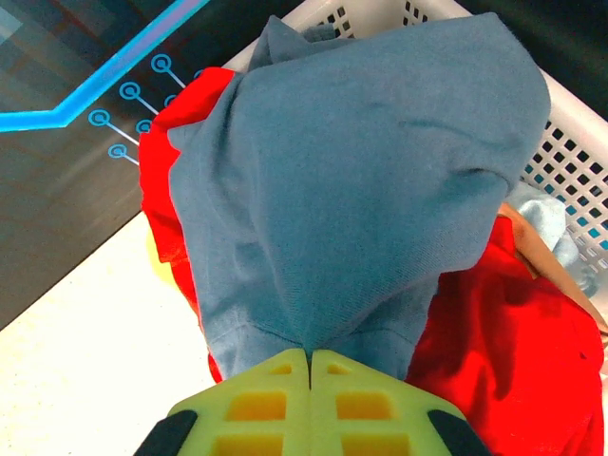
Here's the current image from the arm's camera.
Depth-wise, which is further back, the white basket near (570,143) or the speckled table near (76,351)?
The speckled table
In this picture, how far from the camera is the blue shirt near (361,171) in millimeters?
151mm
Of the two, the red shirt near (503,351) and the spot at (133,172), which is closest to the camera?
The red shirt near (503,351)
Next, the distance between the speckled table near (76,351) and the white basket near (570,143). Give it in millimeters.
511mm
From the camera, how far is the spot at (529,186) in millimeters?
277mm
Give the depth of the spot at (326,414) relative to the camera. Give it in millimeters.
62mm
depth of the spot at (586,123)
Give it in millimeters.
221mm
Out of the spot at (430,332) and the spot at (396,165), which one is the farther away?
The spot at (430,332)
